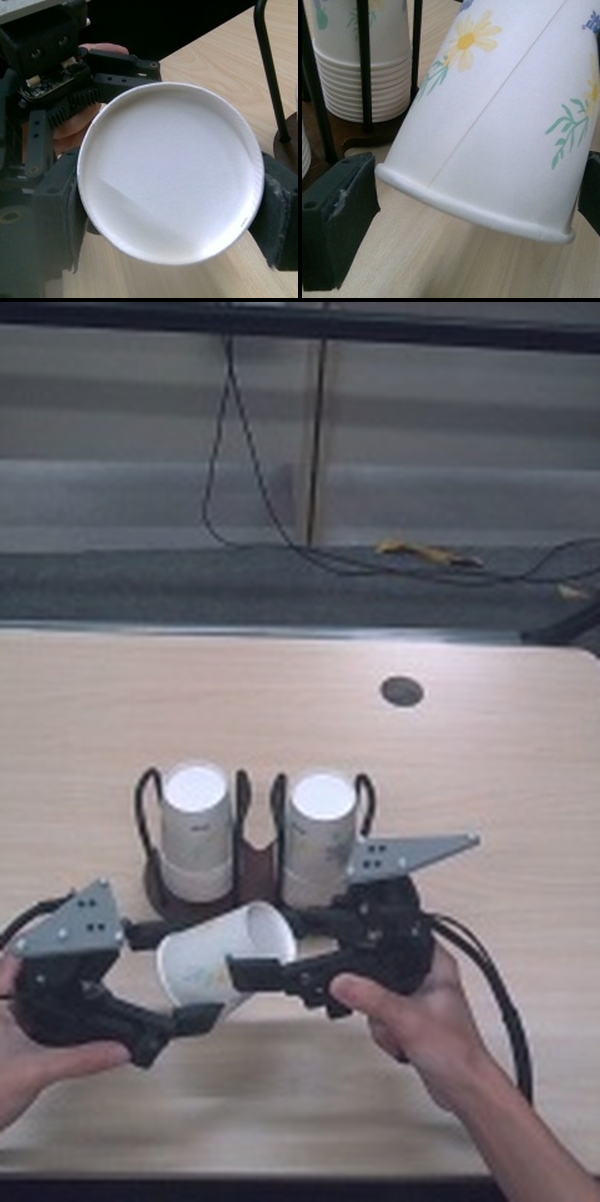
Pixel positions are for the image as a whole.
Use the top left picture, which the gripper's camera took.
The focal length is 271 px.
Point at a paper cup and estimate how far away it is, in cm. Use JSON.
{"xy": [168, 178], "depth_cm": 7.9}
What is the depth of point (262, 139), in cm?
24.8
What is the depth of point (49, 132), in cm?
16.2
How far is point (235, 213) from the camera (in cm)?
7.7
